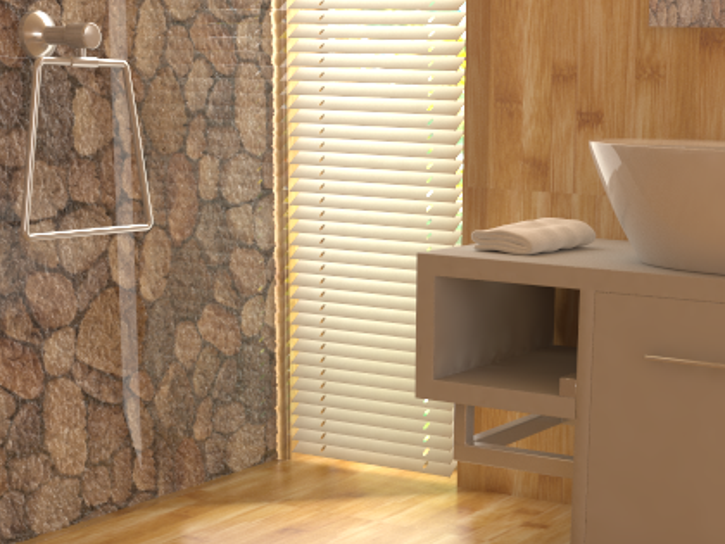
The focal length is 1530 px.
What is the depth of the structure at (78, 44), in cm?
272.9
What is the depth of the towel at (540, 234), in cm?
286.8
